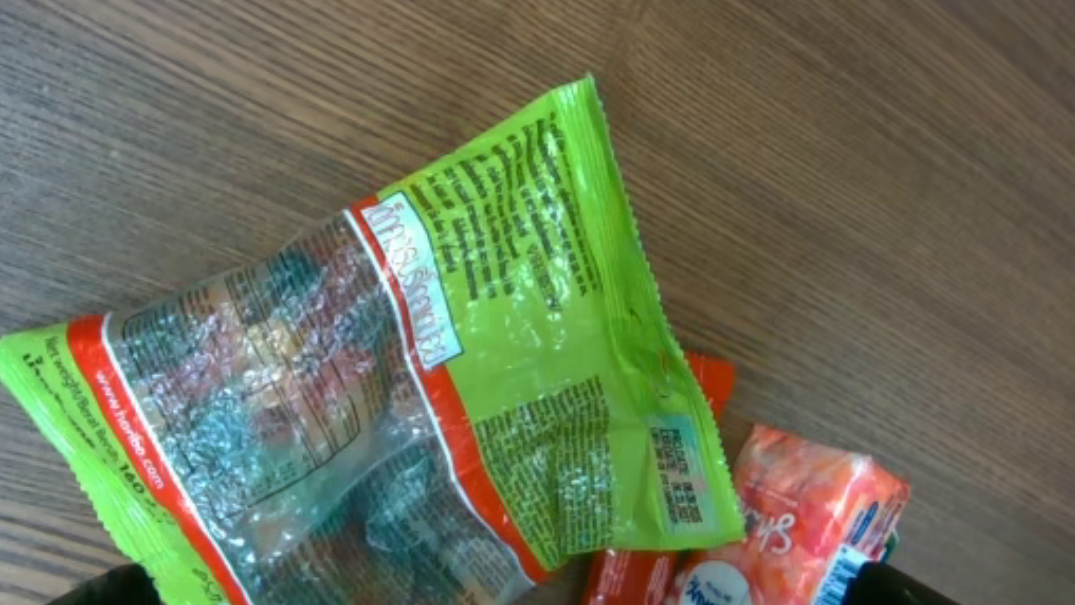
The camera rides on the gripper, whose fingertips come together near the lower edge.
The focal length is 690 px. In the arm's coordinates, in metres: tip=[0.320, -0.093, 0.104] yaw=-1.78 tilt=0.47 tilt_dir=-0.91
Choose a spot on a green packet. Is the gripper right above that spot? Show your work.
Green packet: at (398, 417)
Where the gripper would land: (391, 449)
Gap right in the image ≈ 0.002 m
Gap up in the image ≈ 0.009 m
Image right, in the arm's axes = (cos(yaw), sin(yaw)) = (cos(-1.78), sin(-1.78)) = (-0.208, -0.978)
Image up, in the arm's axes = (-sin(yaw), cos(yaw)) = (0.978, -0.208)
Move = gap right × image right + gap up × image up = 0.002 × (-0.208, -0.978) + 0.009 × (0.978, -0.208) = (0.008, -0.004) m
Goal = tip + move = (0.320, -0.093) + (0.008, -0.004) = (0.328, -0.097) m
Length of the move = √(0.008² + (-0.004)²) = 0.009 m
Lined up (within 0.02 m)? 0.009 < 0.02, so yes
